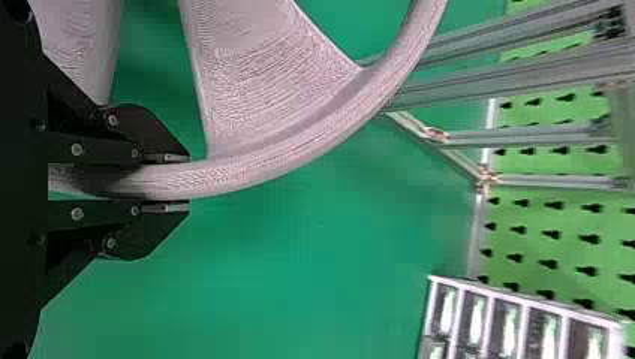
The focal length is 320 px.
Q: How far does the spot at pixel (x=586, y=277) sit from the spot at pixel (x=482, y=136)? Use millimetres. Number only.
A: 305
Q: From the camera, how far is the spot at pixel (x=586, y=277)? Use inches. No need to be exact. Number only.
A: 20
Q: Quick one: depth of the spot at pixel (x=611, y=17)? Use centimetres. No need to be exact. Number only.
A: 20
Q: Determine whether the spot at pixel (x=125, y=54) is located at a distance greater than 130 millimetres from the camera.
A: Yes.
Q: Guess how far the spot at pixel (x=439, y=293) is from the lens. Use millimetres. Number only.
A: 469
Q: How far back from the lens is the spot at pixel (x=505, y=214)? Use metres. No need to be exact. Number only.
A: 0.63
